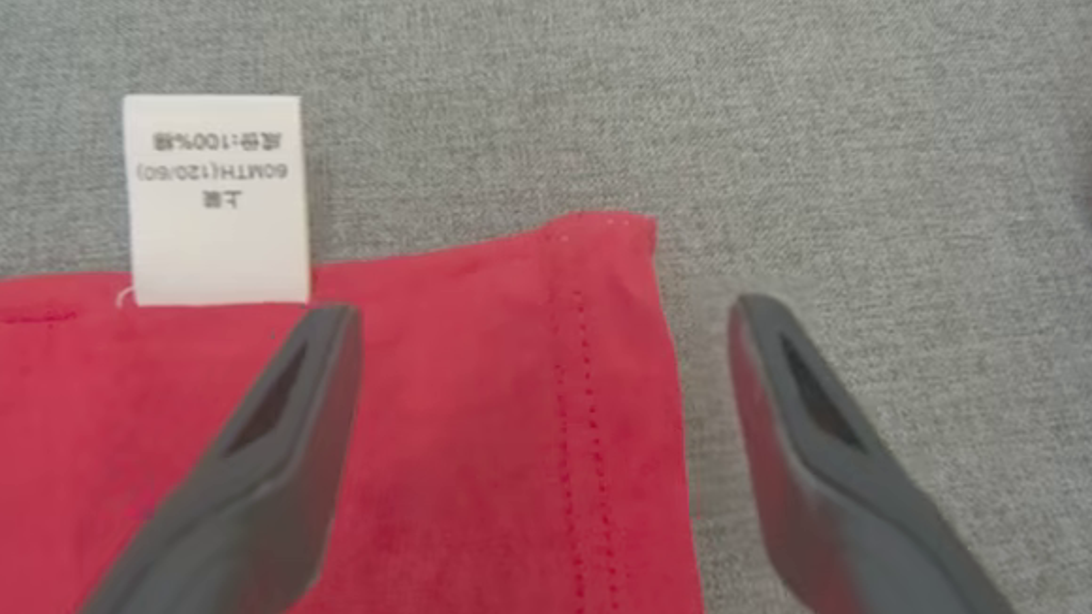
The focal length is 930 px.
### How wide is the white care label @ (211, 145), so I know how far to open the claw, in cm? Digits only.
2.6

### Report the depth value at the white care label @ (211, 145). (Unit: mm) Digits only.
139

